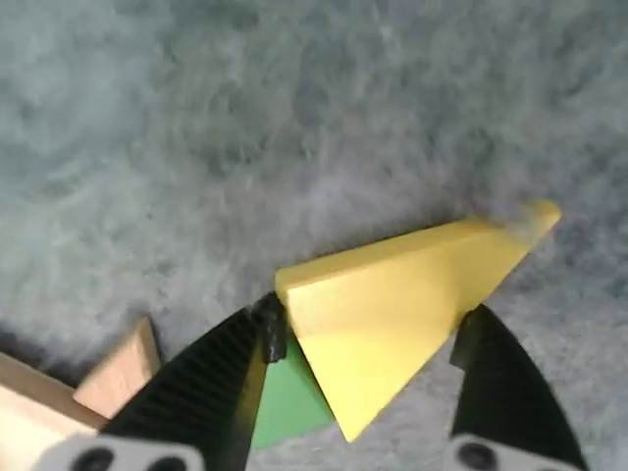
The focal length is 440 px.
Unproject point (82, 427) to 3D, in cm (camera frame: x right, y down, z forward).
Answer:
(-6.9, 5.5, 12.6)

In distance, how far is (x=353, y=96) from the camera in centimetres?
9.0

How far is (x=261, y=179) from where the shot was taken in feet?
0.327

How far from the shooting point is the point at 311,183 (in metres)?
0.101

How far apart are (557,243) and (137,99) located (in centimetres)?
10.4

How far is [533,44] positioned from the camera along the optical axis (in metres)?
0.086

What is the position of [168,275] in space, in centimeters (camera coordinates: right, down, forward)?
(-4.0, 1.0, 11.3)

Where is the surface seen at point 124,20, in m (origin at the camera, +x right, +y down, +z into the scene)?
(-0.036, -0.039, 0.081)

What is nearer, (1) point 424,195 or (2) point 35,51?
(2) point 35,51

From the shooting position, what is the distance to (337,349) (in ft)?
0.371

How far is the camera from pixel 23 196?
0.098 m

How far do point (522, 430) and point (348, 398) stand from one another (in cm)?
5.2

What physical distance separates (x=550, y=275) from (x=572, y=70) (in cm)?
5.4

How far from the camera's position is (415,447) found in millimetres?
161

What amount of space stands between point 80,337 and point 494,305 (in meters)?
0.115

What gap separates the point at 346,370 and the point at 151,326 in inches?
2.15

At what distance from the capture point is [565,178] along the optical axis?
4.04 inches

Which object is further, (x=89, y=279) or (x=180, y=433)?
(x=89, y=279)

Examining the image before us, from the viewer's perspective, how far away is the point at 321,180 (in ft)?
0.330

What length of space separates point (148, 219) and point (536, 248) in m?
0.096

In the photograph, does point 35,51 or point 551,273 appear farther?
point 551,273
